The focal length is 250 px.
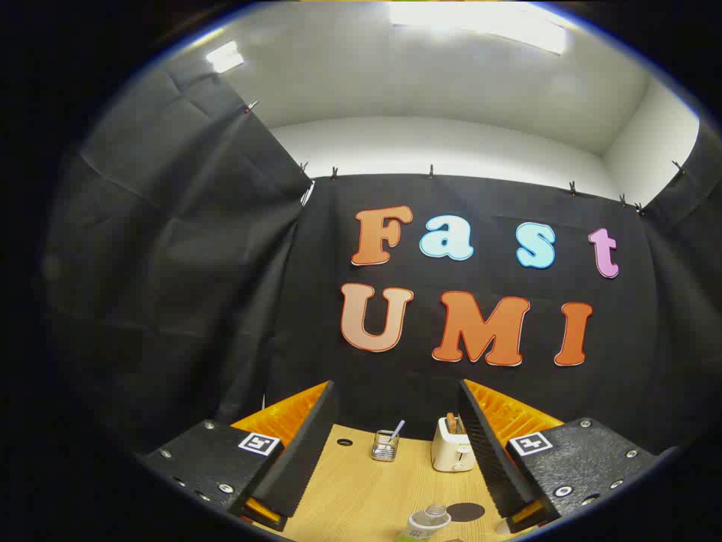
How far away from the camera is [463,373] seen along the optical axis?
729 mm

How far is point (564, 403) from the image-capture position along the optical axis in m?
0.551

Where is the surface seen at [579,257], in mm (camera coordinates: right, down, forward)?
(935, -81, 759)

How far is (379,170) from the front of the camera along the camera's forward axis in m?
1.498

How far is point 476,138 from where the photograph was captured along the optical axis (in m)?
1.617

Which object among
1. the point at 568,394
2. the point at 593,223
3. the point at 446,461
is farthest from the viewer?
the point at 593,223

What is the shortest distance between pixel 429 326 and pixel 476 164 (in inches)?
55.46

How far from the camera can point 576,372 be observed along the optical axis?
58.6 cm

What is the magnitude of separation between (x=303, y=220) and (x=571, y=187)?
4.932 feet

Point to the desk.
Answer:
[365,489]

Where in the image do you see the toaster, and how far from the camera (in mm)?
[452,446], 413 mm

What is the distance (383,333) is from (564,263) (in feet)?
2.712

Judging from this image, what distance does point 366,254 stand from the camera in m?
1.048

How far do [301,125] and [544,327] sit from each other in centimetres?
290.2

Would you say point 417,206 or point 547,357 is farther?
point 417,206

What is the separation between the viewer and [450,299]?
0.846 meters

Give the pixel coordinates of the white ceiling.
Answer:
[441, 83]

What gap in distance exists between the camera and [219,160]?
2.424 ft

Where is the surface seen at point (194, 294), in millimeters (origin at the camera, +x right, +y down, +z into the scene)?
(-548, 78, 664)

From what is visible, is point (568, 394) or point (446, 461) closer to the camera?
point (446, 461)
